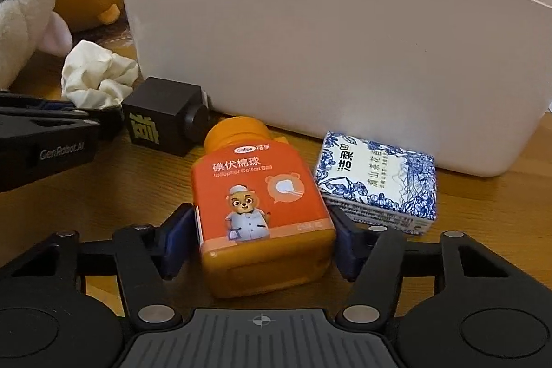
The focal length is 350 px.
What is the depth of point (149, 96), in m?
0.203
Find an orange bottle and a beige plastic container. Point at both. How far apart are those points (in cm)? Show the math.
Orange bottle: at (266, 233), depth ≈ 10.9 cm
Beige plastic container: at (308, 25), depth ≈ 15.8 cm
Offset in the image plane ≈ 8.5 cm
Depth offset = 15.8 - 10.9 = 4.9 cm
Total distance = √(offset in the image plane² + depth offset²) = √(8.5² + 4.9²) = 9.8 cm
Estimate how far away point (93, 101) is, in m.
0.199
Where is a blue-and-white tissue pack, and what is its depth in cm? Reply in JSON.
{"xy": [380, 185], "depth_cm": 16.1}
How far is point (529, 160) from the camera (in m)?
0.203
